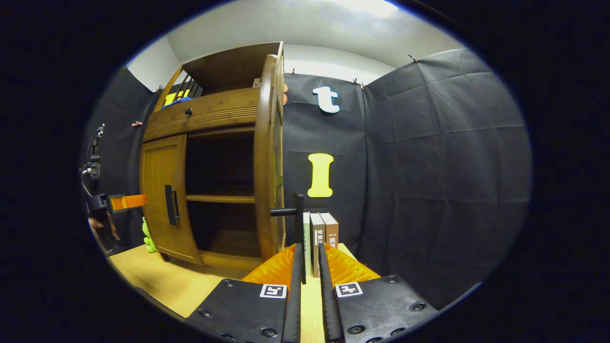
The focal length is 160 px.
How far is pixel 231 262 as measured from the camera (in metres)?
0.455

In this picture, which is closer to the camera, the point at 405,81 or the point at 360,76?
the point at 405,81

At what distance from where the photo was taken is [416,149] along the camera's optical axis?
2.185 feet

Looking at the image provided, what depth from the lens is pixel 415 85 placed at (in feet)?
1.904

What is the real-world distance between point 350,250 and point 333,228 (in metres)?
0.809

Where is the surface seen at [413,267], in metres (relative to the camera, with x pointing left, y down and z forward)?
(-0.638, 0.620, 0.571)

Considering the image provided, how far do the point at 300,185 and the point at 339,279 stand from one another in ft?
3.029

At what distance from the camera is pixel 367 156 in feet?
3.439

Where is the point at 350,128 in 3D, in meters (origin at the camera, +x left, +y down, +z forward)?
(-0.320, -0.386, 1.032)

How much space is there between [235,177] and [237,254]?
42.3 cm

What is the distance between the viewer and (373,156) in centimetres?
99.3

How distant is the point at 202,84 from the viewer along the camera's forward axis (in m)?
0.680

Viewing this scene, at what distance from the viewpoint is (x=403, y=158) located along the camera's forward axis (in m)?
0.760

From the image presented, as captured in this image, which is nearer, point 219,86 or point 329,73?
point 219,86

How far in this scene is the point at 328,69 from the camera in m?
1.115

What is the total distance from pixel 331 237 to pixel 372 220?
0.658m

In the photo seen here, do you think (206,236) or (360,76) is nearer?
(206,236)
